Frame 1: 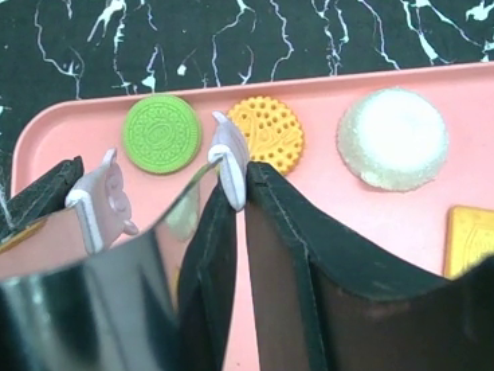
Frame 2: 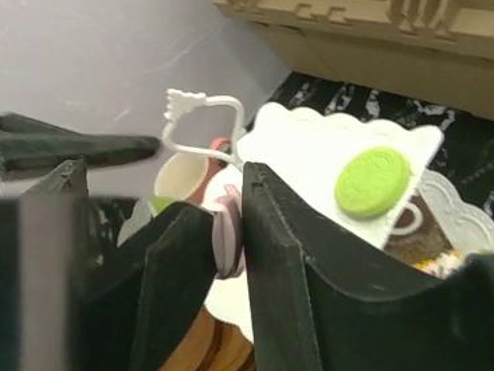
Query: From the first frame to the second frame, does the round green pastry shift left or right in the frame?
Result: right
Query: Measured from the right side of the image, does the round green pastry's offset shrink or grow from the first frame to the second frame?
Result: shrink
